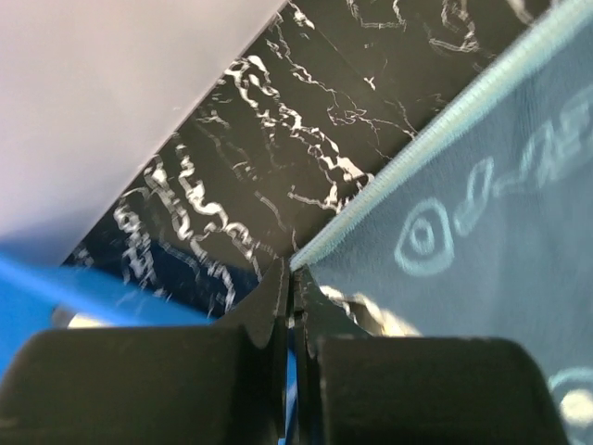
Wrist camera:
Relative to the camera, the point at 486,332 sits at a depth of 30 centimeters.
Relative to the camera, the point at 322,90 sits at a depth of 36 centimeters.
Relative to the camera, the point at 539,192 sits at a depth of 29 centimeters.
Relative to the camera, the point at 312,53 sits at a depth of 37 centimeters.
